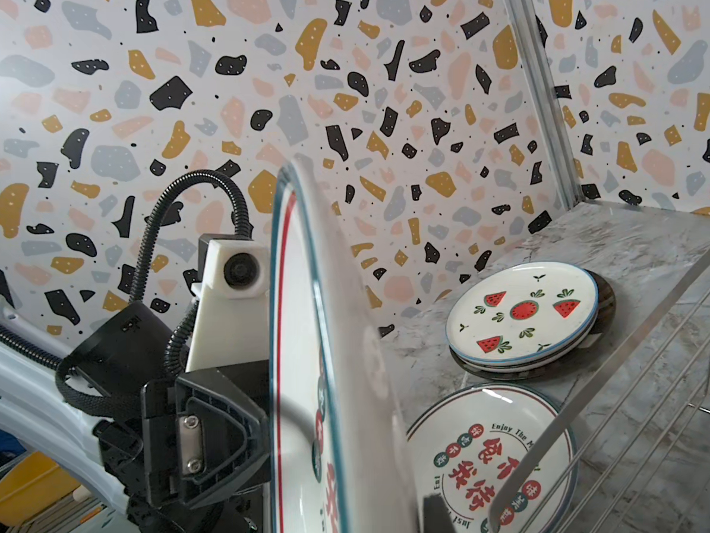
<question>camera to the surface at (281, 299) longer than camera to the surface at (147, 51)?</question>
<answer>Nope.</answer>
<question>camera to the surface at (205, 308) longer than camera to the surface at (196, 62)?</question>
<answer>Nope.</answer>
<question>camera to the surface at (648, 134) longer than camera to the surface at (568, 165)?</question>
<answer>Nope.</answer>
